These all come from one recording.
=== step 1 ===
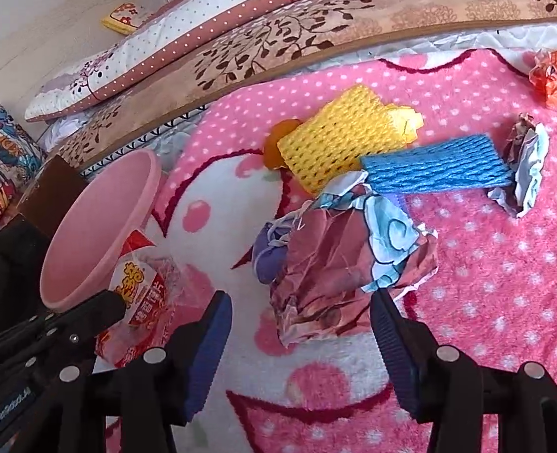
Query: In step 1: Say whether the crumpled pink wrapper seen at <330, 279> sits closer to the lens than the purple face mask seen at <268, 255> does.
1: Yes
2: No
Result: 1: Yes
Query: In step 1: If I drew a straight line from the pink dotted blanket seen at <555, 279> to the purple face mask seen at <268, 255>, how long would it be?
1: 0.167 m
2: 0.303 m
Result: 1: 0.167 m
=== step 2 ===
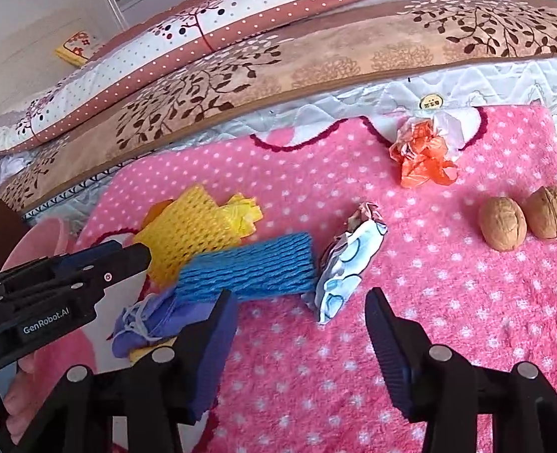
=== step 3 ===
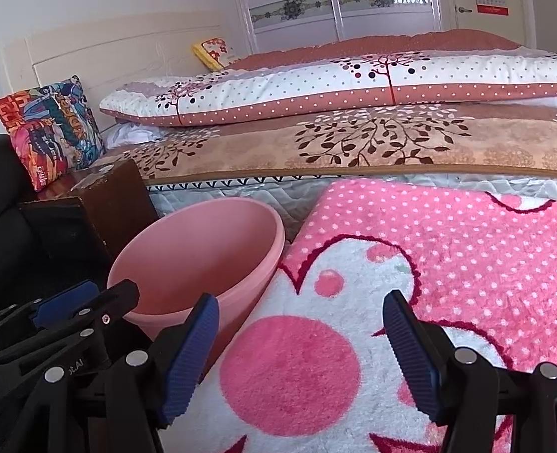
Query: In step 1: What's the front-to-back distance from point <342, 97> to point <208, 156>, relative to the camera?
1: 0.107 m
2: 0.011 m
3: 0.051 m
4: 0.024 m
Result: 1: 0.107 m
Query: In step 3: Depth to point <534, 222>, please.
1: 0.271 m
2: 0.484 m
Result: 1: 0.271 m
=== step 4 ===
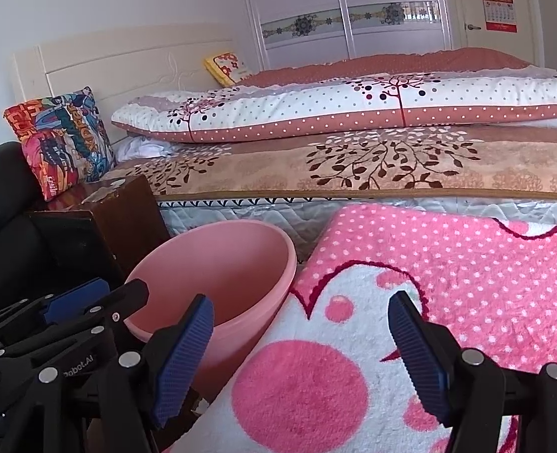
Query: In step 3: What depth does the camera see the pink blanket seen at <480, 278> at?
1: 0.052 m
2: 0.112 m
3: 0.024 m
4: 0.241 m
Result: 4: 0.241 m
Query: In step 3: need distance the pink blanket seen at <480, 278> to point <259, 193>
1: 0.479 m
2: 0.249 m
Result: 1: 0.479 m
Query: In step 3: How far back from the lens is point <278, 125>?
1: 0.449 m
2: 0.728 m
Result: 2: 0.728 m
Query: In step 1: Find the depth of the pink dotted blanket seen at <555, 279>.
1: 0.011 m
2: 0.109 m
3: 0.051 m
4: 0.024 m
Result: 2: 0.109 m
